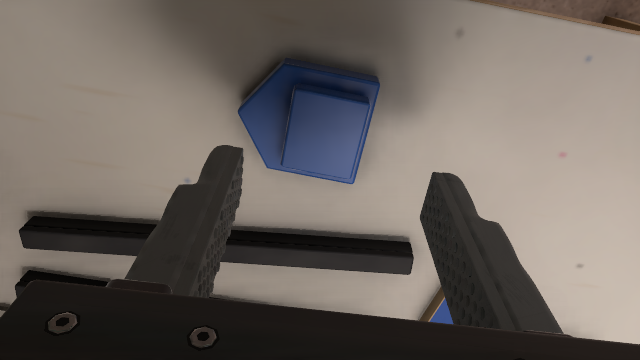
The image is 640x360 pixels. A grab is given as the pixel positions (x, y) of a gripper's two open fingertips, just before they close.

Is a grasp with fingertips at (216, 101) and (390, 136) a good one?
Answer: Yes

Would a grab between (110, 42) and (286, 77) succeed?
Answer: No

